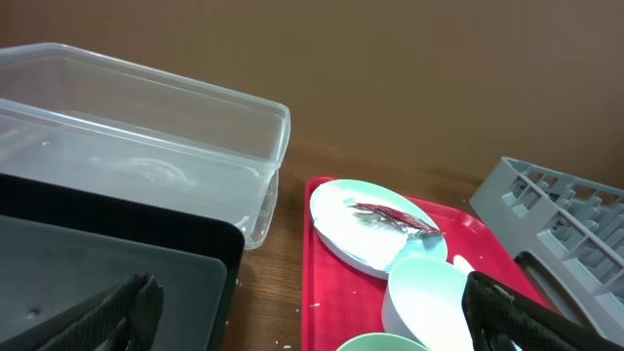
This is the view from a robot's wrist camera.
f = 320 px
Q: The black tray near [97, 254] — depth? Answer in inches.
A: 10.8 inches
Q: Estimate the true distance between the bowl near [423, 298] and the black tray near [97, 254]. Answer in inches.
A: 12.4 inches
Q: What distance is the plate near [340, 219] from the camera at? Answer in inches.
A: 15.8 inches
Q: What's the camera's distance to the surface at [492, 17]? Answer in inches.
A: 20.9 inches
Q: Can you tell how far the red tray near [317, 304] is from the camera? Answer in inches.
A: 11.7 inches
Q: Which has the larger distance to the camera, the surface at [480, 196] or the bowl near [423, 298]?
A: The surface at [480, 196]
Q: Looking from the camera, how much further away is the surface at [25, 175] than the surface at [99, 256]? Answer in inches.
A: 2.0 inches
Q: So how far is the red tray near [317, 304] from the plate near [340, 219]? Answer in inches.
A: 5.0 inches
